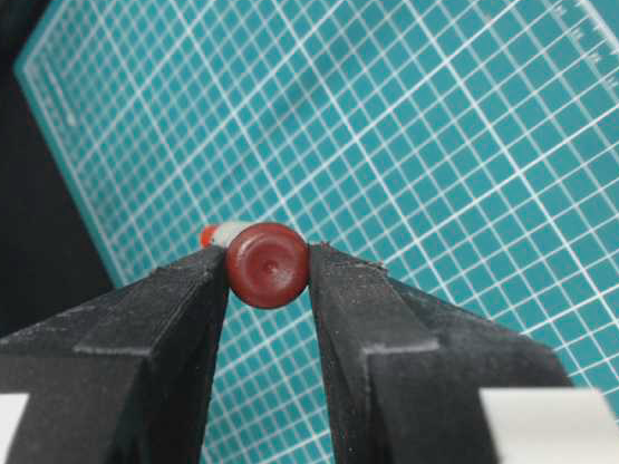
**Question:** When you look at this photo, can you tell me which of the two, the cap @ 269,268 or point 262,419, is positioned farther away from the camera that took it?
**Answer:** Point 262,419.

**Question:** When you look at this photo, can you tell me which of the two, point 221,58 or point 568,241, is positioned farther away from the camera that took it?
**Answer:** Point 221,58.

**Question:** When you look at this photo, can you tell me which of the two, point 80,270 or point 329,211, is positioned farther away from the camera that took it?
**Answer:** Point 80,270.

**Question:** When you look at this photo, can you tell me which of the two, point 339,12 or point 588,375, is positioned farther away from the camera that took it?
**Answer:** Point 339,12.

